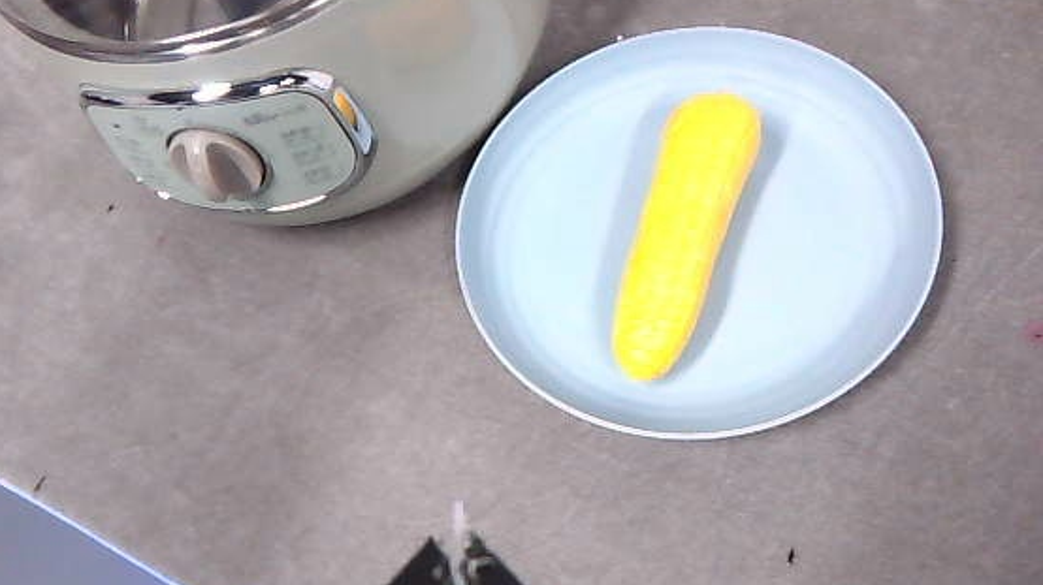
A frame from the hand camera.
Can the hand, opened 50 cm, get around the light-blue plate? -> Yes
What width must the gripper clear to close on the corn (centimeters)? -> 3 cm, roughly.
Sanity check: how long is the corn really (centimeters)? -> around 13 cm
